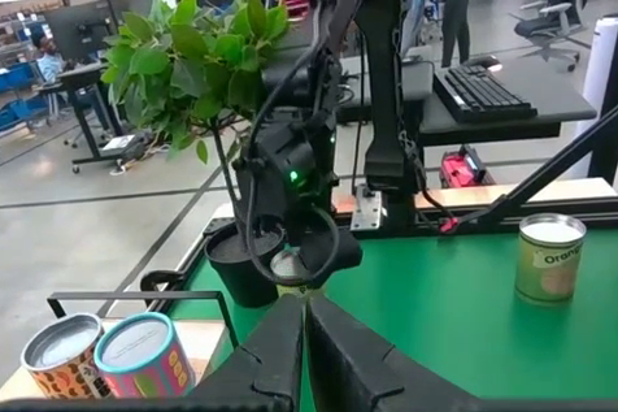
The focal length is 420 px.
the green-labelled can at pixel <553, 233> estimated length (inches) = 5
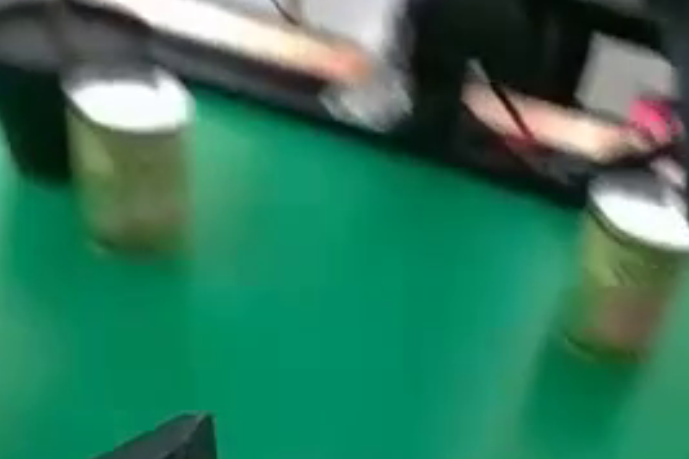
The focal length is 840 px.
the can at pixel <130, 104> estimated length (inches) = 4
